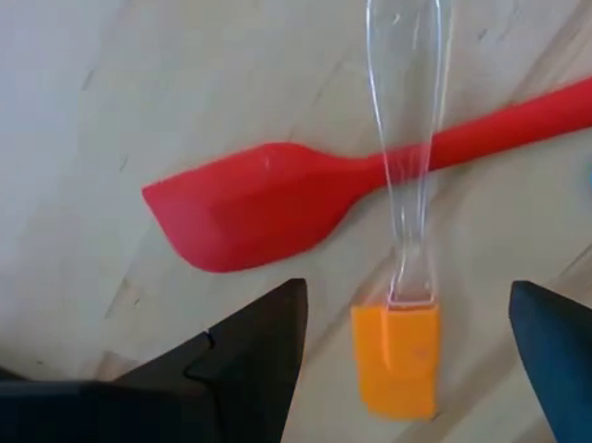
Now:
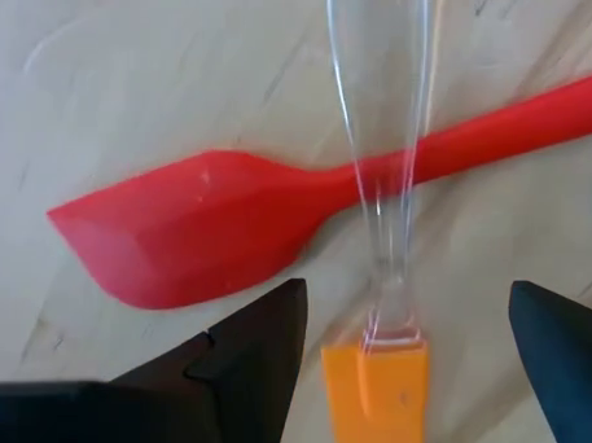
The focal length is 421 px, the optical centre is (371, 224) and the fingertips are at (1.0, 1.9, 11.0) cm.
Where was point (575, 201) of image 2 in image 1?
[560, 186]
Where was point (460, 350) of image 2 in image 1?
[467, 313]
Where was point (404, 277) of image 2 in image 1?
[421, 247]
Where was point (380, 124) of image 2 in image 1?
[403, 124]
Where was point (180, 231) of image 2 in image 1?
[244, 207]
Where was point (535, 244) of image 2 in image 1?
[529, 221]
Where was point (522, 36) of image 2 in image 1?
[516, 56]
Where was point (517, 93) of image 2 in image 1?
[511, 99]
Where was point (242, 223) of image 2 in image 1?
[292, 201]
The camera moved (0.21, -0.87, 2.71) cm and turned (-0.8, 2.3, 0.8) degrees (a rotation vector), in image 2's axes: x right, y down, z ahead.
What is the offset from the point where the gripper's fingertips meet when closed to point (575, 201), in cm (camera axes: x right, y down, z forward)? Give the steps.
In image 1: (560, 186)
Lens distortion: small
With the camera's turn undone = (560, 186) rotated by (0.8, -2.3, -0.8) degrees = (540, 178)
Disparity in x = 540 - 575 = -35 px
Pixels from centre = 540 - 371 = 169 px
Depth = (focal length × move right - pixels from centre × move ahead) / disparity = (421 × 0.21 - 169 × 2.71) / (-35) = (88.41 - 457.99) / (-35) = -369.58 / (-35) = 10.6 cm
Right of the camera = (x - centre x) × depth / focal length = (575 - 371) × 10.6 / 421 = 5.1 cm
Down from the camera = (y - centre y) × depth / focal length = (201 - 224) × 10.6 / 421 = -0.6 cm
Offset = (right, down, depth) - fingertips = (5.1, -0.6, 10.6) - (1.0, 1.9, 11.0) = (4.1, -2.5, -0.4) cm
Would the fingertips close on that exact spot? no
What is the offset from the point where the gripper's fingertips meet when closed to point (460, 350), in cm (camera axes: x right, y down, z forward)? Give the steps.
In image 1: (467, 313)
Lens distortion: small
With the camera's turn undone = (467, 313) rotated by (0.8, -2.3, -0.8) degrees = (450, 305)
Disparity in y = 305 - 350 = -45 px
Pixels from centre = 305 - 224 = 81 px
Depth = (focal length × move down - pixels from centre × move ahead) / disparity = (421 × (-0.87) - 81 × 2.71) / (-45) = (-366.27 - 219.51) / (-45) = -585.78 / (-45) = 13.0 cm
Right of the camera = (x - centre x) × depth / focal length = (460 - 371) × 13.0 / 421 = 2.7 cm
Down from the camera = (y - centre y) × depth / focal length = (350 - 224) × 13.0 / 421 = 3.9 cm
Offset = (right, down, depth) - fingertips = (2.7, 3.9, 13.0) - (1.0, 1.9, 11.0) = (1.7, 2.0, 2.0) cm
Would the fingertips close on that exact spot? no
